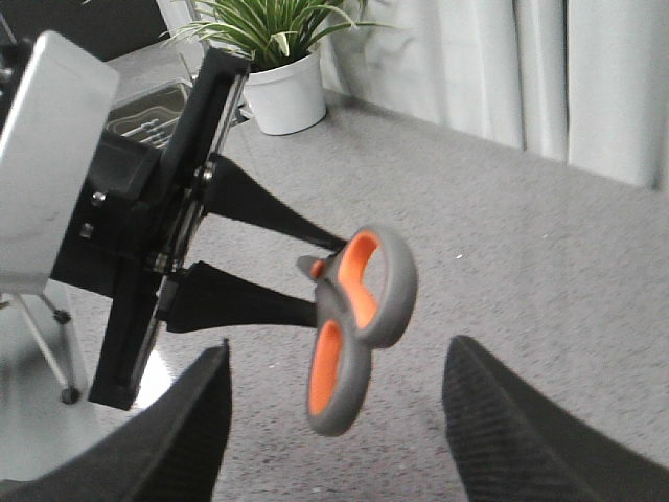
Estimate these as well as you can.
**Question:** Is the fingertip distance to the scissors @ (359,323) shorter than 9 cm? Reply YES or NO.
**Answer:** YES.

